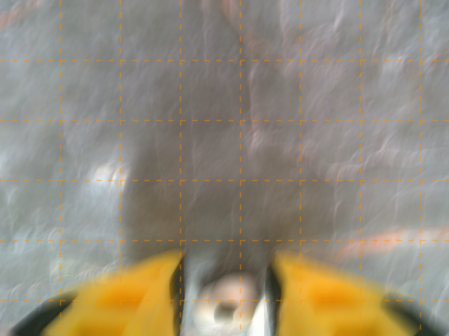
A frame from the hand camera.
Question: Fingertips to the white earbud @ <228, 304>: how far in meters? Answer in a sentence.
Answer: The fingertips are 0.011 m from the white earbud @ <228, 304>.

